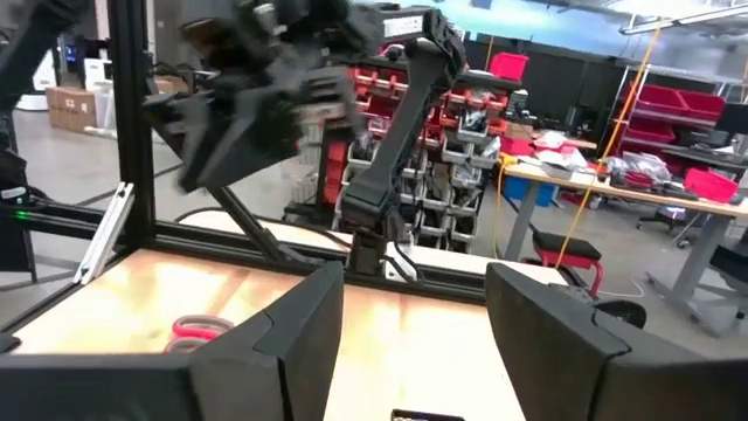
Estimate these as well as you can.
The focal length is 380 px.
Find the gripper-frame vertical offset from the pointing axis to the red scissor handle at <193, 326>. A rough figure will do.
It's 0.22 m down.
Tell me if the red scissor handle at <193, 326> is further right than the fingers.
no
Does the TCP fall short of the red scissor handle at <193, 326> after 0.12 m along its heading?
yes
